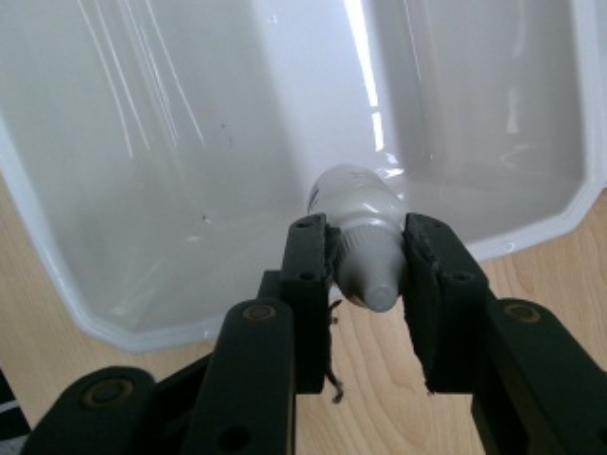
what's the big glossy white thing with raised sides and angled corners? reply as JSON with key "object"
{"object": "plastic tray"}
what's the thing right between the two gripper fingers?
It's a small whitish bottle with a ridged, tapered cap.
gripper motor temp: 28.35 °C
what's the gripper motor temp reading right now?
The gripper motor temp is 28.35 °C.
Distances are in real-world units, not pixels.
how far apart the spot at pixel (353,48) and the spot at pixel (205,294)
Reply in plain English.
The actual distance between the spot at pixel (353,48) and the spot at pixel (205,294) is close to 16.2 cm.
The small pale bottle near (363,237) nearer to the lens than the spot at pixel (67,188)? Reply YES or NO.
YES
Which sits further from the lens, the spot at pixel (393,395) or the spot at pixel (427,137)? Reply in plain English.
Of the spot at pixel (427,137) and the spot at pixel (393,395), the one with the larger depth is the spot at pixel (393,395).
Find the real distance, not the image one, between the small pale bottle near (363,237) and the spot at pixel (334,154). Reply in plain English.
The small pale bottle near (363,237) and the spot at pixel (334,154) sit about 15.7 cm from each other.
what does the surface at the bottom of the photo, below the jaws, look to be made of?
It looks like wood or a wood-effect laminate.
